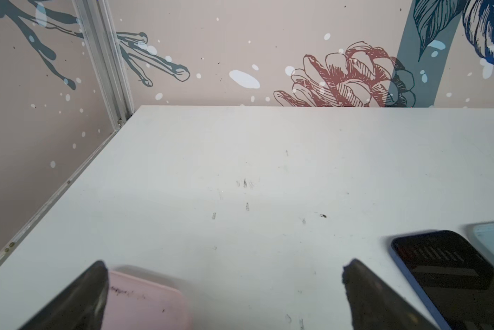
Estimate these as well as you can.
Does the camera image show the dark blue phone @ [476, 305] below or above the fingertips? below
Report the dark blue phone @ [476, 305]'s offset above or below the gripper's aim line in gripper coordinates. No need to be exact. 0.10 metres down
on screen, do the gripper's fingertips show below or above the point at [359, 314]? above
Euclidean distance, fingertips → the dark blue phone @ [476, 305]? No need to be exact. 0.23 metres
